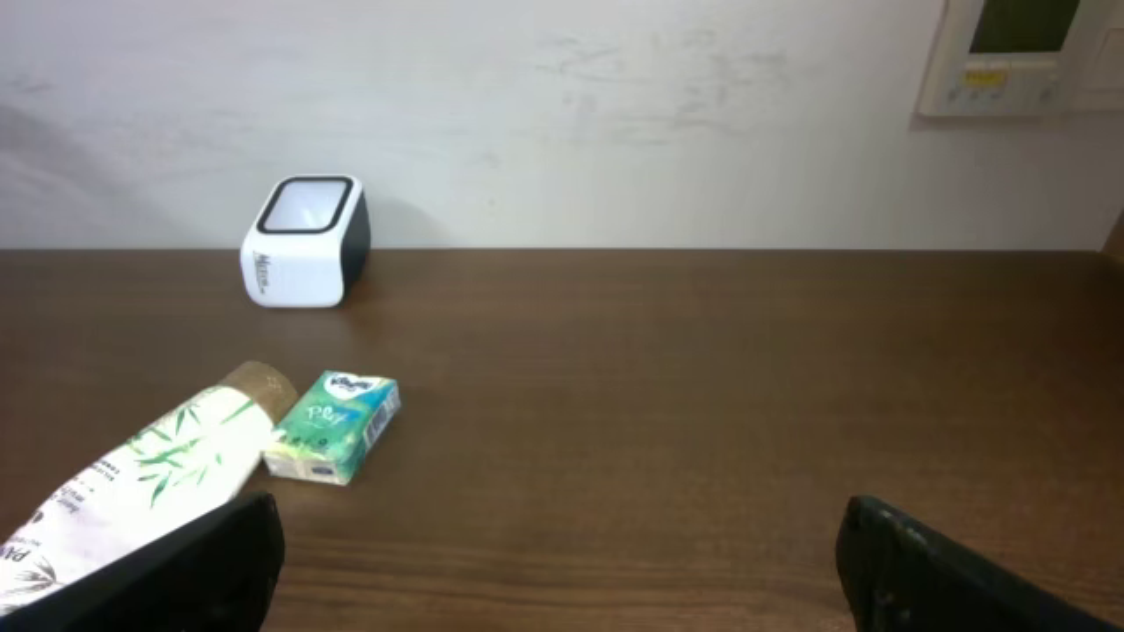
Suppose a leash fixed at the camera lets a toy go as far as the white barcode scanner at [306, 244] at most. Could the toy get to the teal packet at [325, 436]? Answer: yes
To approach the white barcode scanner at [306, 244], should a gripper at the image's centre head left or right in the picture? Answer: left
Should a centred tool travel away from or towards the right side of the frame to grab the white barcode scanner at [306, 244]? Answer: away from
